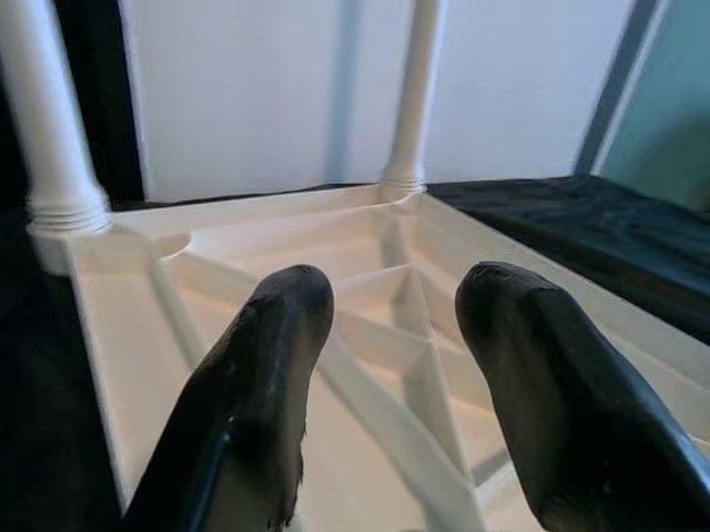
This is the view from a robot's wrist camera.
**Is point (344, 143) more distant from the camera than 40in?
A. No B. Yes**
A. No

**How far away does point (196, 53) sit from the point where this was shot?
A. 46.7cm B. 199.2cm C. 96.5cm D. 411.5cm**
A. 46.7cm

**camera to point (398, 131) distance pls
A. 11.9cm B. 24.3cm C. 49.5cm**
C. 49.5cm

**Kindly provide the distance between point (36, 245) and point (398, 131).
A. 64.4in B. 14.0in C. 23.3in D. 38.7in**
B. 14.0in

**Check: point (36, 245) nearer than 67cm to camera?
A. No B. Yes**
B. Yes

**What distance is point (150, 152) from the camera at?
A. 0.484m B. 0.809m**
A. 0.484m

